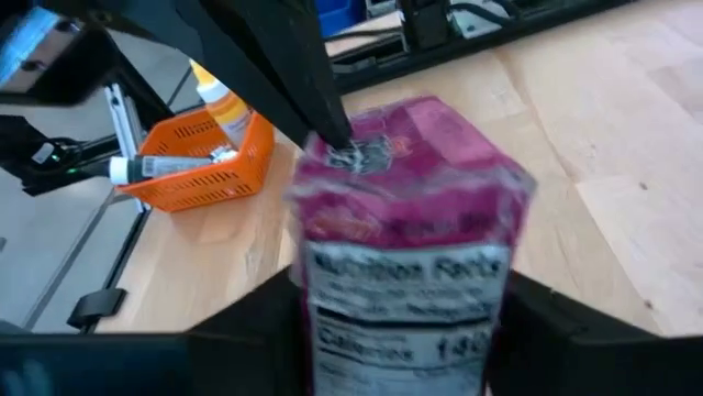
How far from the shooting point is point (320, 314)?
6.8 centimetres

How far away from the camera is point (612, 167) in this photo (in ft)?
0.811

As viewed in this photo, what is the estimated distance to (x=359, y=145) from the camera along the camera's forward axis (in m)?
0.093

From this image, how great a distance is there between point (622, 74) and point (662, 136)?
8.1cm

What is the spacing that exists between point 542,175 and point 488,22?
8.36 inches

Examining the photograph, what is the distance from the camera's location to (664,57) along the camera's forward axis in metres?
0.295

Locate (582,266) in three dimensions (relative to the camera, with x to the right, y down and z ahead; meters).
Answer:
(0.138, 0.040, 0.212)

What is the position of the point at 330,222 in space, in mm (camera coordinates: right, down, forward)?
(-4, 4, 61)

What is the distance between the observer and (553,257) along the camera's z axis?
0.222 metres

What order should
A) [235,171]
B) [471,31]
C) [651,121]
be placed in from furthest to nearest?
[471,31] → [235,171] → [651,121]

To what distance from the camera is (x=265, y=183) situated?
0.377 metres

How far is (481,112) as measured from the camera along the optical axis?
331 millimetres

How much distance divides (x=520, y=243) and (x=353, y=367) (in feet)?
0.654

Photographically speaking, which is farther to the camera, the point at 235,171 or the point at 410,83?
the point at 410,83

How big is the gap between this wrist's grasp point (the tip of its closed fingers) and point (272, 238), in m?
0.227

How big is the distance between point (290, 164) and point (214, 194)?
83 millimetres

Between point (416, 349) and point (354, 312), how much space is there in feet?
0.044

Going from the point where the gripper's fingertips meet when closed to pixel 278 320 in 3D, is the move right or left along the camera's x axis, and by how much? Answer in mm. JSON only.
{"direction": "left", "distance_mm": 24}

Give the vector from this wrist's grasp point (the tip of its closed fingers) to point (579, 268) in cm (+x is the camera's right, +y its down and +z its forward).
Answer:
(12.5, 2.3, 10.3)

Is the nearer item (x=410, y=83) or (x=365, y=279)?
(x=365, y=279)

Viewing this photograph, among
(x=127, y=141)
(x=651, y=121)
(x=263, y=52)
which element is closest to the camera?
(x=263, y=52)

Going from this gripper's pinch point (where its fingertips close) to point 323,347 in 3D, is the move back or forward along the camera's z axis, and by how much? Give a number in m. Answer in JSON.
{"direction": "back", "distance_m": 0.039}

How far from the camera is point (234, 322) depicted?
2.40 inches

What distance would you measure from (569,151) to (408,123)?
0.230m

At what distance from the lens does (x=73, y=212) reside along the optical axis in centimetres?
199.0

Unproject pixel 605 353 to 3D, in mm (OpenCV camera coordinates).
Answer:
(36, 22, 50)

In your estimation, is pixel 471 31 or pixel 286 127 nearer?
pixel 286 127
